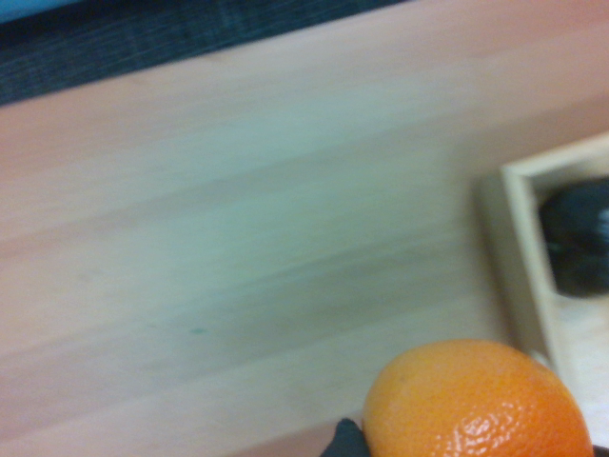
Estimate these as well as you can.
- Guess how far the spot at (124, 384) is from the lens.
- 33.6 centimetres or so.
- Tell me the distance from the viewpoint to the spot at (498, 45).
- Estimated at 36.2 centimetres.
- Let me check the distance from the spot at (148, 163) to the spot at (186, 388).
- About 13.4 centimetres, straight-line.
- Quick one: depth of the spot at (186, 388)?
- About 33.9 centimetres from the camera.
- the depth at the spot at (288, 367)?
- 34.5 centimetres or so.
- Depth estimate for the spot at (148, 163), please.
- Around 34.0 centimetres.
